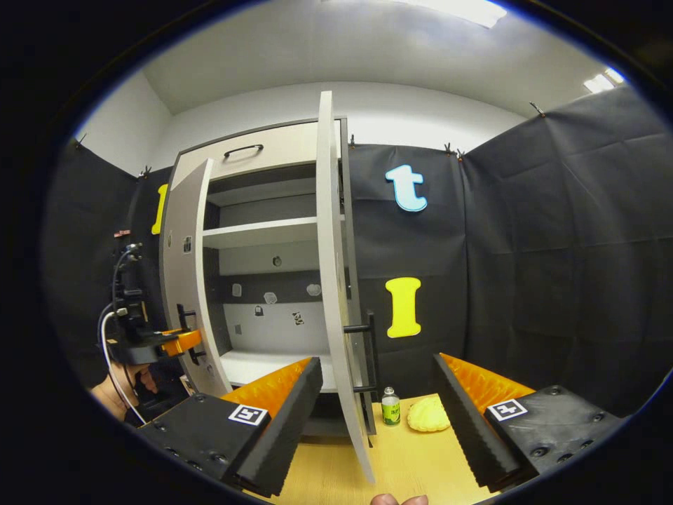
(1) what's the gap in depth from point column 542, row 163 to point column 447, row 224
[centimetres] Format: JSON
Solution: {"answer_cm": 47.4}
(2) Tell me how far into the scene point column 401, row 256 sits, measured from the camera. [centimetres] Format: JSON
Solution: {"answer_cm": 107.2}
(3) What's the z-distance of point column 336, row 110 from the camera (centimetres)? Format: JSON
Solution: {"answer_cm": 124.9}
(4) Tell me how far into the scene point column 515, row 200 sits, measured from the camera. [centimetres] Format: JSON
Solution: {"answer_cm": 84.5}
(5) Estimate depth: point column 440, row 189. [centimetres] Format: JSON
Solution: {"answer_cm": 117.5}
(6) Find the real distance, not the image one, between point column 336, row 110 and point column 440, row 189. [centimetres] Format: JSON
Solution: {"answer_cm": 92.0}
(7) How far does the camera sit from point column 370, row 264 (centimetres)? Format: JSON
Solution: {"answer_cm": 104.7}
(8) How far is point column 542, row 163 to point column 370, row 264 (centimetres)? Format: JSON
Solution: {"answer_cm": 106.7}
